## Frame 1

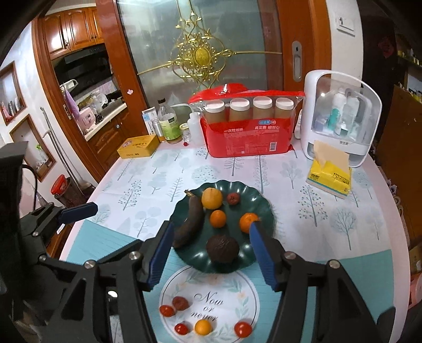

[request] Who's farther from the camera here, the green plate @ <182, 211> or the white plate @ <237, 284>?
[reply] the green plate
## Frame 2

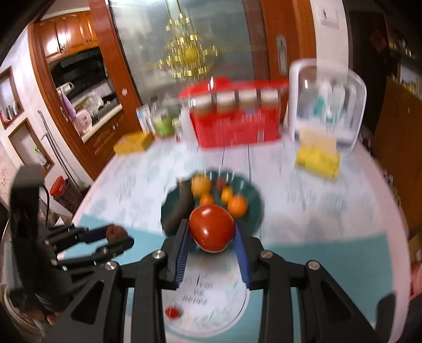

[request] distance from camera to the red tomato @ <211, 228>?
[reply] around 10.9 cm
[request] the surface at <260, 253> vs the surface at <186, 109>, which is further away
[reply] the surface at <186, 109>
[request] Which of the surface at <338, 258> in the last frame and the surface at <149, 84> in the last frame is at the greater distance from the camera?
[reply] the surface at <149, 84> in the last frame
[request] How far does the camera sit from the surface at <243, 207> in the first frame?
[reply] around 39.0 cm
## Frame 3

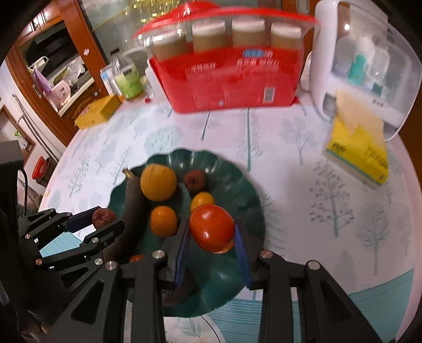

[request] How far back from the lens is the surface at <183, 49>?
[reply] around 19.9 cm
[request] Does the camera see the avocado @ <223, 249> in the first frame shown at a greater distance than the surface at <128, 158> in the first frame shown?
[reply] no
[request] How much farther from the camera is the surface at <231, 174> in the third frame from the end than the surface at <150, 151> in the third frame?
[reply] 18.3 cm
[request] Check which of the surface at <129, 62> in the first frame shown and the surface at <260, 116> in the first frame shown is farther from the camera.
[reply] the surface at <129, 62> in the first frame shown
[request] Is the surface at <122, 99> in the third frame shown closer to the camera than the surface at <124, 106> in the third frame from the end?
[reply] yes
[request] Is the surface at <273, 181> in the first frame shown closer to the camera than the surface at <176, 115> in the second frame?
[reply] yes
